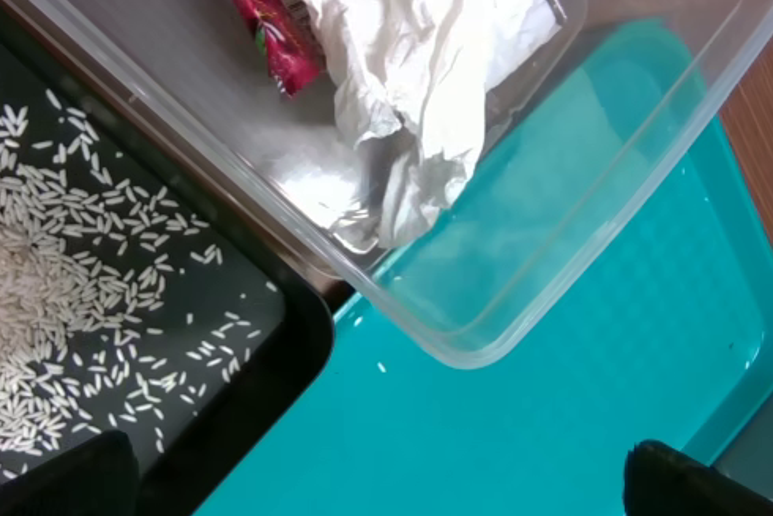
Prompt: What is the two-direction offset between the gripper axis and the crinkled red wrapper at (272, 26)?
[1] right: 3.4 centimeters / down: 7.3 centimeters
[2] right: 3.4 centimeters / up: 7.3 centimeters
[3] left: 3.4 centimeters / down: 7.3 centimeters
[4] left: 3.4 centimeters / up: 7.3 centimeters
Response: 4

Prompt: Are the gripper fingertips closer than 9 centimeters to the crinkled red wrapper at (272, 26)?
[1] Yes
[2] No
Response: 2

